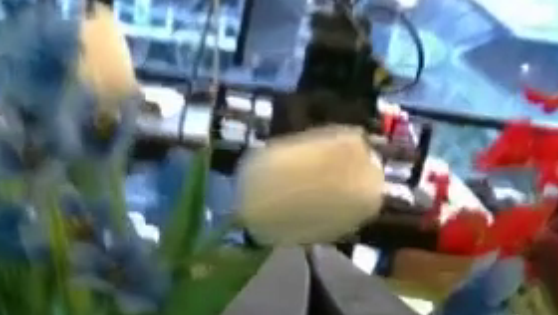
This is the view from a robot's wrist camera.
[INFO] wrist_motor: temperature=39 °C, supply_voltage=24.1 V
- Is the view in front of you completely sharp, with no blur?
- No, it's blurry.
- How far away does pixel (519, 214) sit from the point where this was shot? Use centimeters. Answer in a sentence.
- The picture puts pixel (519, 214) at a depth of 21.0 cm.
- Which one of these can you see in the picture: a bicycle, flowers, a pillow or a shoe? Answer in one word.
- Flowers
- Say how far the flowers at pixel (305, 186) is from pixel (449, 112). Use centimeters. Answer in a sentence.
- The flowers at pixel (305, 186) and pixel (449, 112) are 325.3 cm apart.
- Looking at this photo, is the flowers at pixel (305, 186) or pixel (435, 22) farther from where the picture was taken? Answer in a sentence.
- Of the flowers at pixel (305, 186) and pixel (435, 22), the more remote from the camera is pixel (435, 22).
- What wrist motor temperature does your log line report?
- The log reports a wrist motor temperature of 39 °C.
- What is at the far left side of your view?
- Blue flowers with green stems are at the far left.
